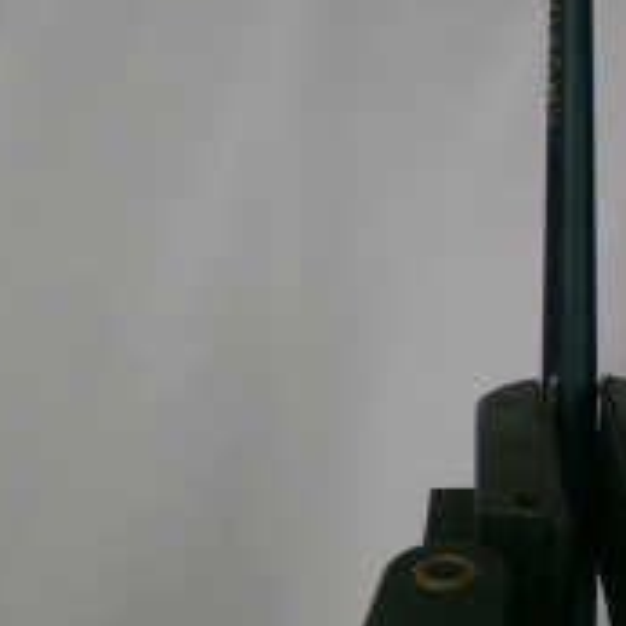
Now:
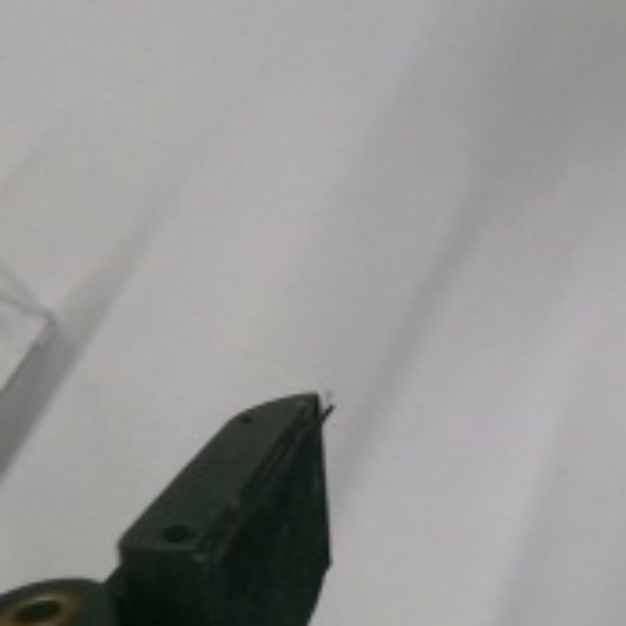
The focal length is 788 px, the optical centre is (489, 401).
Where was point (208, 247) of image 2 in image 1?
[63, 59]
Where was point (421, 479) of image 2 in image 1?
[335, 346]
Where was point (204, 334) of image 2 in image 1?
[64, 172]
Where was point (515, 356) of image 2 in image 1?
[450, 190]
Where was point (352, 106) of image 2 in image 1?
out of view
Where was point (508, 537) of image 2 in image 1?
[440, 414]
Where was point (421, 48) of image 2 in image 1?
out of view
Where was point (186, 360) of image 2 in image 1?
[43, 205]
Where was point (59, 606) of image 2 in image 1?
on the gripper
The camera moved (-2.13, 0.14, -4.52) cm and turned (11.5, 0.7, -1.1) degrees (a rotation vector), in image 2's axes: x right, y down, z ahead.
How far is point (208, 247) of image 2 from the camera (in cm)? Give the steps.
In image 1: (63, 59)
Lens distortion: small
Corrected for the turn = (63, 59) rotated by (-11.5, -0.7, 1.1) degrees = (83, 225)
Shift in x = 83 - 208 = -125 px
Pixels from centre = 83 - 489 = -406 px
Depth = (focal length · move right - pixels from centre · move ahead) / shift = (788 · (-2.13) - (-406) · (-4.52)) / (-125) = (-1678.44 - 1835.12) / (-125) = -3513.56 / (-125) = 28.1 cm
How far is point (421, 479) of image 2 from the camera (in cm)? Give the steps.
In image 1: (335, 346)
Lens distortion: small
Corrected for the turn = (335, 346) rotated by (-11.5, -0.7, 1.1) degrees = (324, 502)
Shift in x = 324 - 421 = -97 px
Pixels from centre = 324 - 489 = -165 px
Depth = (focal length · move right - pixels from centre · move ahead) / shift = (788 · (-2.13) - (-165) · (-4.52)) / (-97) = (-1678.44 - 745.8) / (-97) = -2424.24 / (-97) = 25.0 cm
